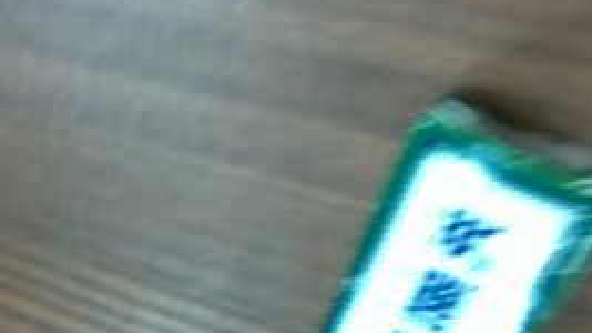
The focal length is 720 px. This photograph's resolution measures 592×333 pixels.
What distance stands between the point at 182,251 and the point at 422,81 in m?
0.06

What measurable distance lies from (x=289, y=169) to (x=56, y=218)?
0.06 metres

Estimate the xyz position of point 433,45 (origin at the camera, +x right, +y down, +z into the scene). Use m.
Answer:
(0.024, -0.022, 0.133)

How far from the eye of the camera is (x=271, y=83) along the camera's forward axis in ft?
0.47

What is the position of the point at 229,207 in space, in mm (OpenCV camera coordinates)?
(-14, 9, 152)

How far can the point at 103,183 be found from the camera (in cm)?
16.0

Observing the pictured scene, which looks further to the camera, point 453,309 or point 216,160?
point 216,160

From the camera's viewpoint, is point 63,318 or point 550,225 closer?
point 550,225

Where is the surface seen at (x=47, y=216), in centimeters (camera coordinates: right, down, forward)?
(-5.9, 1.2, 16.7)

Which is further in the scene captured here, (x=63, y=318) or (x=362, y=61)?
(x=63, y=318)

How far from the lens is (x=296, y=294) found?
152 mm

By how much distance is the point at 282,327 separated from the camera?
154mm

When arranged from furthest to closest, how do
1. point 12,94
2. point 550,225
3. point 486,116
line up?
point 12,94 → point 486,116 → point 550,225

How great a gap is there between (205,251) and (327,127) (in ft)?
0.13

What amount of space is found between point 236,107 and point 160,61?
0.02 m

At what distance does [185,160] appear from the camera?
6.01 inches

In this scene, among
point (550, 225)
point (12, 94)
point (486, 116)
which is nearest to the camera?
point (550, 225)

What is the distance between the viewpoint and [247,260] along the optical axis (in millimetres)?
153

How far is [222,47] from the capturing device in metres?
0.14

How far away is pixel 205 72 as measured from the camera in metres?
0.15

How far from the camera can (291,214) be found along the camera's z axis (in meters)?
0.15

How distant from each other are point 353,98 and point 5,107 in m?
0.08

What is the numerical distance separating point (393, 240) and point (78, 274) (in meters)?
0.08
